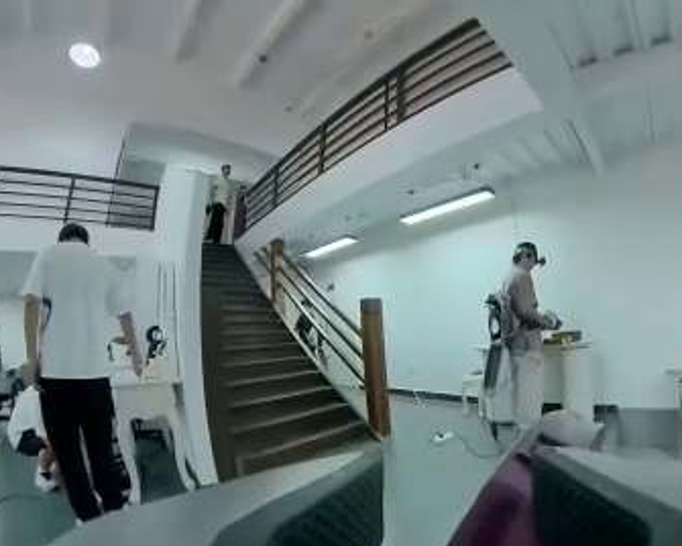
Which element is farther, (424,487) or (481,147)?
(481,147)

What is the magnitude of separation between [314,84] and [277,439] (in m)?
6.760

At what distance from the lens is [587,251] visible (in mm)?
2247

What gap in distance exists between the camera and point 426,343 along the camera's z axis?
148.04 inches

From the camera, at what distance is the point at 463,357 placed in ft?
10.806

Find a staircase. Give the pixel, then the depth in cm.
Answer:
(273, 381), 297.5 cm

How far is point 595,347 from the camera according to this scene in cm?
208.3

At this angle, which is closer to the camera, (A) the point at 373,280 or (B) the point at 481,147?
(B) the point at 481,147

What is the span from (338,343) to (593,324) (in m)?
2.708

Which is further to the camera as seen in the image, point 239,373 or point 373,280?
point 373,280

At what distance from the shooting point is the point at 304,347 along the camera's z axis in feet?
11.822

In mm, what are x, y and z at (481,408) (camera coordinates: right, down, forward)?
(1316, 1349, 2606)

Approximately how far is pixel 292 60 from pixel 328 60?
72.4 cm

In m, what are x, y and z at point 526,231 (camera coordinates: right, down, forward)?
(1.888, -0.487, 2.798)

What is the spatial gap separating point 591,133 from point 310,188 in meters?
3.021

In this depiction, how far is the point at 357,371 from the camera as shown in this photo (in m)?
2.948

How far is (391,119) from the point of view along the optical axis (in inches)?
119.64

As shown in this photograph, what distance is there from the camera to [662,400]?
150.5 cm
